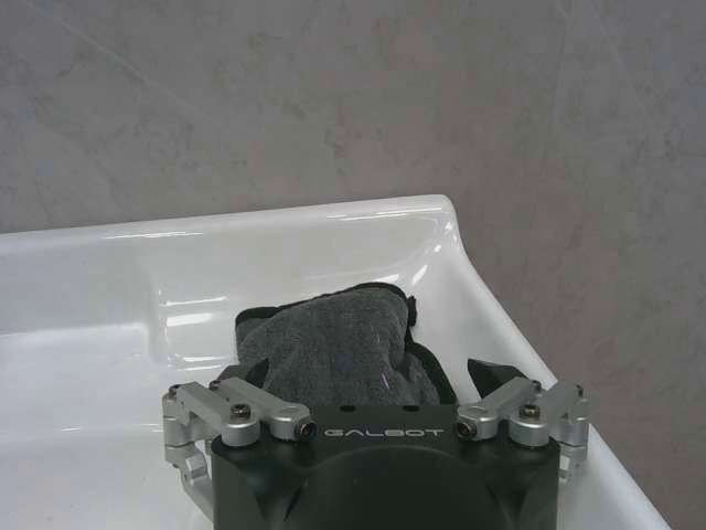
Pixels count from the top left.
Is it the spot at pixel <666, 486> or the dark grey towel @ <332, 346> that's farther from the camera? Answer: Farther: the spot at pixel <666, 486>
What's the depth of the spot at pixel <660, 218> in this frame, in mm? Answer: That's 371 millimeters.
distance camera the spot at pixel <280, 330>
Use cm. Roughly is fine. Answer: The depth is 24 centimeters.
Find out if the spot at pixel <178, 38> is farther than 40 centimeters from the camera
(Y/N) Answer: N
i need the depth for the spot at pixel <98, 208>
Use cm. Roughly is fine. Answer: 30 centimeters.
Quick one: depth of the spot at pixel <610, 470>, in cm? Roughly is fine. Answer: Its depth is about 16 centimeters.
